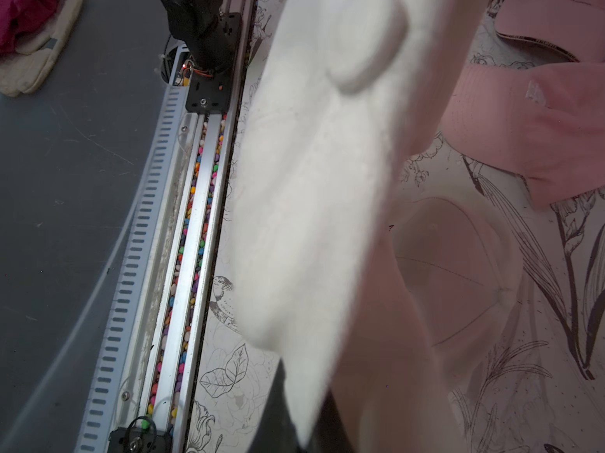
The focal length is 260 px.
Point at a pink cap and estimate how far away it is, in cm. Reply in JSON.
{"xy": [531, 121], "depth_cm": 30.8}
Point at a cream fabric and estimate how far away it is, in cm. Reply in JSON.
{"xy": [332, 137], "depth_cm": 6.2}
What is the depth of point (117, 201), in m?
0.400
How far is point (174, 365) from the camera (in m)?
0.325
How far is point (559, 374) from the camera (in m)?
0.277
